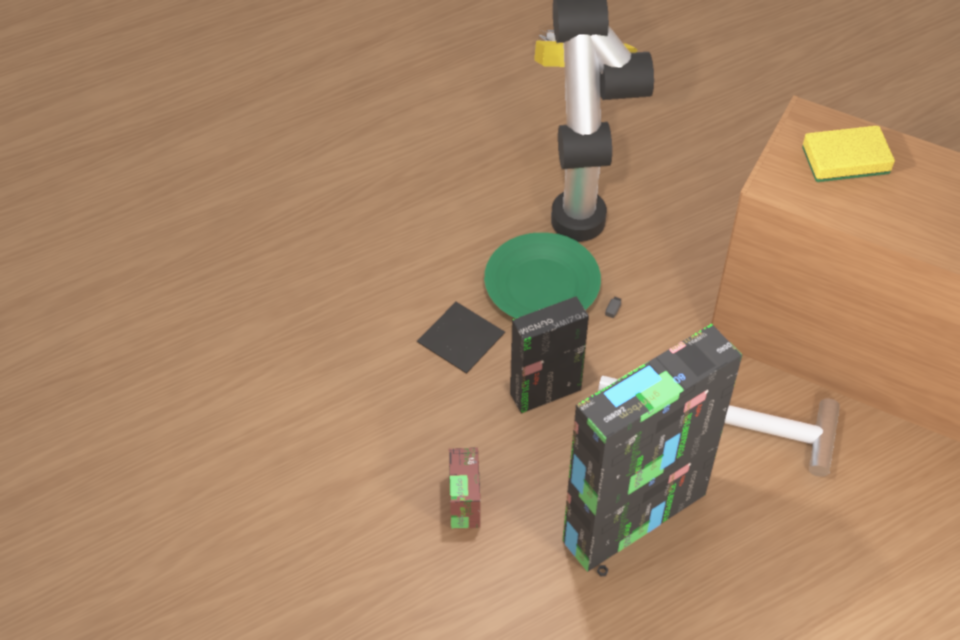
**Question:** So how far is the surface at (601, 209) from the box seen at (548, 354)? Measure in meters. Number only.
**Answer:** 0.4

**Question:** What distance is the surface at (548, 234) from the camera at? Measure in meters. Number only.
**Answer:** 2.1

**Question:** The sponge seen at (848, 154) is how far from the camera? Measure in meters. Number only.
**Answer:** 1.7

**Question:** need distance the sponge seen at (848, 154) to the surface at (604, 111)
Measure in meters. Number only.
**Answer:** 0.6

